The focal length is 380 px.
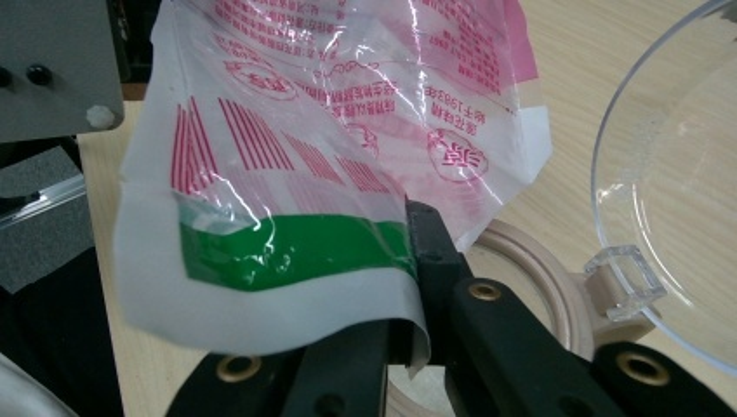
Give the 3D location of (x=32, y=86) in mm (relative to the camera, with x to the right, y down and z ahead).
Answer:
(-74, -27, 82)

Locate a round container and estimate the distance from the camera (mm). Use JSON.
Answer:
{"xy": [539, 268], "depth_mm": 129}

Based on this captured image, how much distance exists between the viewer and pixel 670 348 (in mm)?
192

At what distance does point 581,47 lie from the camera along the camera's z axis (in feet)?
1.137

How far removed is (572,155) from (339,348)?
0.877 ft

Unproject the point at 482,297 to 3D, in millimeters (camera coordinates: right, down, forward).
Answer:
(21, 17, 70)

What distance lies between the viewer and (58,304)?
0.358 m

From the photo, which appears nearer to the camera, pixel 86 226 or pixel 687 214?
pixel 687 214

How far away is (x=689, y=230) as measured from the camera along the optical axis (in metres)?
0.229

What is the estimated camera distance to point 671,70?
95 mm

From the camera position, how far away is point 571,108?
0.300 metres

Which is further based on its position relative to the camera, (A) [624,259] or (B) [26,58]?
(A) [624,259]

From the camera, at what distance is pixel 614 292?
0.369ft

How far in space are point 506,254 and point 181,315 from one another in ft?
0.361

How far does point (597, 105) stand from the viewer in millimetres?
301

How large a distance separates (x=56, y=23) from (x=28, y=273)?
1.399 metres

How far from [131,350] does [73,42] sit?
19.7 centimetres

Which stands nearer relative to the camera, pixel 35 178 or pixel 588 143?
pixel 588 143

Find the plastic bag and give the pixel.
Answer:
(348,157)
